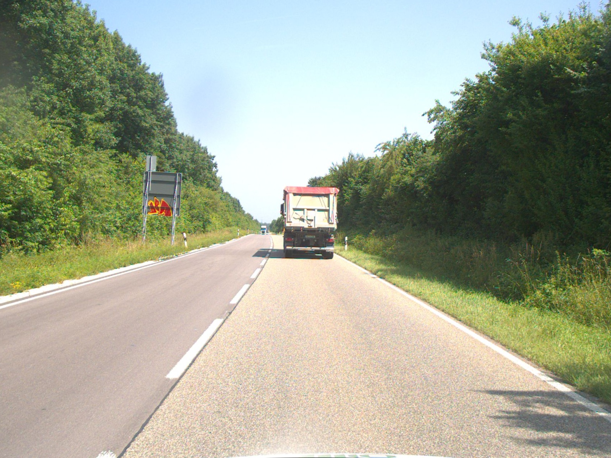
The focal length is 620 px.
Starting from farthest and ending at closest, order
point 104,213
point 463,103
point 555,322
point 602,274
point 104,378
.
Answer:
point 104,213 → point 463,103 → point 602,274 → point 555,322 → point 104,378

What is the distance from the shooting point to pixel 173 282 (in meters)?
16.3

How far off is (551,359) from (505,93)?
40.9 feet

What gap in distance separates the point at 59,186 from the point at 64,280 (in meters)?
11.9

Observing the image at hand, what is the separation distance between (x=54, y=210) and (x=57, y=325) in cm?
1827

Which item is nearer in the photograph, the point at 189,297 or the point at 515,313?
the point at 515,313

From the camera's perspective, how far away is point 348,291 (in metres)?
15.0

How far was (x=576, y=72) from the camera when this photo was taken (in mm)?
14958

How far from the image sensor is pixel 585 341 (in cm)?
849

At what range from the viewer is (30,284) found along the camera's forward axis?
47.1 ft

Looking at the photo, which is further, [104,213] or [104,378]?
[104,213]

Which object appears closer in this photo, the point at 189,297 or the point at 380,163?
the point at 189,297

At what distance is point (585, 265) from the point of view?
12.6 m

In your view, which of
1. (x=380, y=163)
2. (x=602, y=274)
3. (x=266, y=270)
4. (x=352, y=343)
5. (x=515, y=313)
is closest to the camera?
(x=352, y=343)

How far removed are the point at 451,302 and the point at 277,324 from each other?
4.18 m

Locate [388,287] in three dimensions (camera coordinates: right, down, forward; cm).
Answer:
(219, 147, 1618)

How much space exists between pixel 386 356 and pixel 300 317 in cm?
334

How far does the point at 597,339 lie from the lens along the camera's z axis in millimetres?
8331

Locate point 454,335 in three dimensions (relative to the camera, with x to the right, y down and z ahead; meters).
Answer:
(2.21, 1.50, 9.10)

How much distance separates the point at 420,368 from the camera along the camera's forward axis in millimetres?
6802

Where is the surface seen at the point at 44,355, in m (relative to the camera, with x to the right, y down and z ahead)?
(-3.02, 1.40, 7.20)

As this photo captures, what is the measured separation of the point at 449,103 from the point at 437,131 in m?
1.34

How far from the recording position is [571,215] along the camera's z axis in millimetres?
16570
